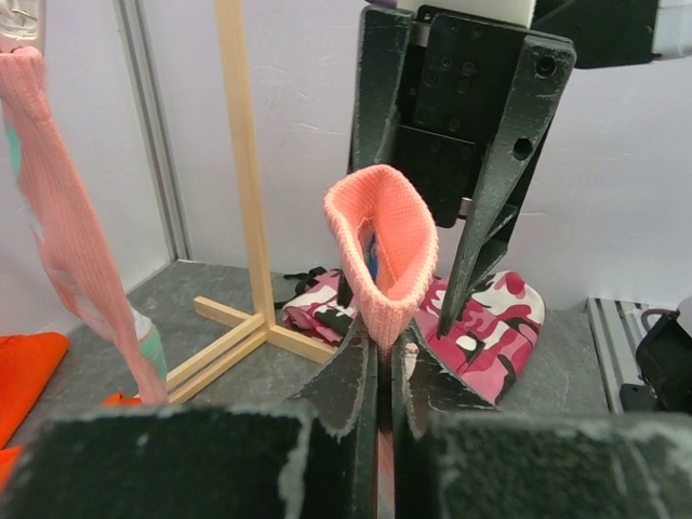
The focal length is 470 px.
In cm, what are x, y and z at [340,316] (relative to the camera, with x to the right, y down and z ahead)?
(-0.6, 7.3, 60.4)

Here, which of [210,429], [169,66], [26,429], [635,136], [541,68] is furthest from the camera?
[169,66]

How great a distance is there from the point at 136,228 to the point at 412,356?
2.647 feet

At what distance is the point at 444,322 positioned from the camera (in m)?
0.180

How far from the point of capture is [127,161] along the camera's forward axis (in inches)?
30.76

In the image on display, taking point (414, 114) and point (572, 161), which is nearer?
point (414, 114)

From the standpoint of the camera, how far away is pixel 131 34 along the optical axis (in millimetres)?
737

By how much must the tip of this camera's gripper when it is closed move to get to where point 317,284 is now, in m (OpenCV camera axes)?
(-0.052, 0.017, 0.525)

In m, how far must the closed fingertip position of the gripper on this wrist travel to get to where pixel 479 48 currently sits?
0.119

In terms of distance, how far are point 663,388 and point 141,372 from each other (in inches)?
16.18

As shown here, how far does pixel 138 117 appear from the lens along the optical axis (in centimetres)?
79.0

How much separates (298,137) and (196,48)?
0.662 feet

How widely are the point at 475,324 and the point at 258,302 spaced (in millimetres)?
281

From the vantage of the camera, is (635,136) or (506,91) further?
(635,136)

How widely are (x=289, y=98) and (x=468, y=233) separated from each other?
1.985ft

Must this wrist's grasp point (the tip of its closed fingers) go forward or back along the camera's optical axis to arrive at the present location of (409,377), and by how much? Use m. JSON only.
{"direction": "back", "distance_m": 0.059}

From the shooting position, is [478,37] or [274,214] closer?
[478,37]

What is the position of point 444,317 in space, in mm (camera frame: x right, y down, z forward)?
(39, 23, 180)

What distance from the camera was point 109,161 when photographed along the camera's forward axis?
29.50 inches

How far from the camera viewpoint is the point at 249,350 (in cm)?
61.5

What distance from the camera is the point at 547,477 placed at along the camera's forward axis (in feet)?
0.097

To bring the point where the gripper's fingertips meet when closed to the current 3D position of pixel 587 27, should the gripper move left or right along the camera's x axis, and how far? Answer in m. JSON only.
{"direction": "right", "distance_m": 0.113}

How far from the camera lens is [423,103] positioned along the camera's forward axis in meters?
0.201

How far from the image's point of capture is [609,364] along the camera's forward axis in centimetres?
56.1

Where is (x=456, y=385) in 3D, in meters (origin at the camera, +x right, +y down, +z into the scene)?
(0.021, 0.023, 0.085)

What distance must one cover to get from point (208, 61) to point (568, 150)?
553 millimetres

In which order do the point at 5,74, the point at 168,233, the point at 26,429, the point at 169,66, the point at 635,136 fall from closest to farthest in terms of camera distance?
the point at 5,74, the point at 26,429, the point at 635,136, the point at 169,66, the point at 168,233
